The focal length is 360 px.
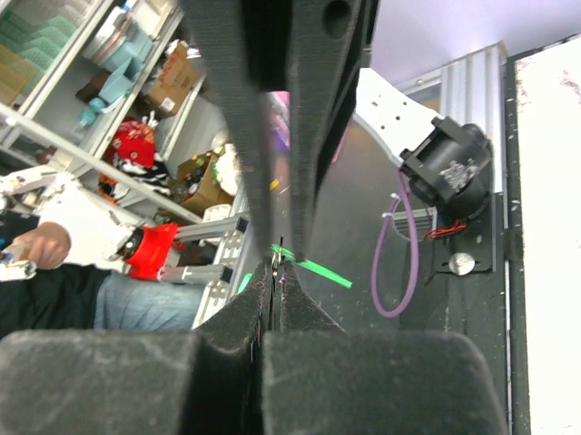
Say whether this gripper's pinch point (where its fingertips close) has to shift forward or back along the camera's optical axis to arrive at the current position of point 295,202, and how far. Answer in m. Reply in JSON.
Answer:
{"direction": "back", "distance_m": 0.028}

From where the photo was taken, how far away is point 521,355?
0.37m

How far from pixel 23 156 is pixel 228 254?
1.66 m

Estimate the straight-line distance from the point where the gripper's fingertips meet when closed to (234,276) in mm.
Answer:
600

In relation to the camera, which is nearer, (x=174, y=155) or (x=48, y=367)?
(x=48, y=367)

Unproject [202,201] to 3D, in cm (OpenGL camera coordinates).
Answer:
(-52.3, 10.4, -207.4)

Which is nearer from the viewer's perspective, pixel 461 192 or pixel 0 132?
pixel 461 192

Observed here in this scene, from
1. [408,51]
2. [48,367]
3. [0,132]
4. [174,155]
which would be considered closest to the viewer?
[48,367]

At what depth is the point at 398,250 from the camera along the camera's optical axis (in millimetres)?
516

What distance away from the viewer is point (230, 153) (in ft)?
6.74

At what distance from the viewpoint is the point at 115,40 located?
185.1 cm

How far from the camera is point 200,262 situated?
2.836 ft

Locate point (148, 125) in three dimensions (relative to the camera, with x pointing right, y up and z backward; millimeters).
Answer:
(-771, 502, -1892)

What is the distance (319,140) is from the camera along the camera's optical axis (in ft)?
0.37

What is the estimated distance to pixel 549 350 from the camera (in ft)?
1.15

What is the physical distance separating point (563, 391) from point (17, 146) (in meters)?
2.31

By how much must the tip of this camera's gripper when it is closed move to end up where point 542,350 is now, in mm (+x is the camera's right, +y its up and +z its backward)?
(258, -113, -206)

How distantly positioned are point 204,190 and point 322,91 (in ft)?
6.60

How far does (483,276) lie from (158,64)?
220.4 cm

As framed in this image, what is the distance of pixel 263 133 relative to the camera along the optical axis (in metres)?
0.12

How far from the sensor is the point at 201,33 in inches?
3.87

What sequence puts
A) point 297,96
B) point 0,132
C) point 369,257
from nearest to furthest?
point 297,96
point 369,257
point 0,132

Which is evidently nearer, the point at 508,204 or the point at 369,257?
the point at 508,204

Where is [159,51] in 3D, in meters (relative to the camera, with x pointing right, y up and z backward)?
(-0.774, 0.977, -2.047)

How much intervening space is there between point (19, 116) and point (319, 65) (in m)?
1.86

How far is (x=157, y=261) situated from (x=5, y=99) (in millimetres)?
1315

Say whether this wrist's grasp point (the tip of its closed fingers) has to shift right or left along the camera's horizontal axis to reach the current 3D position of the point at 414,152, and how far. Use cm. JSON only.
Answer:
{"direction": "right", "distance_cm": 13.7}
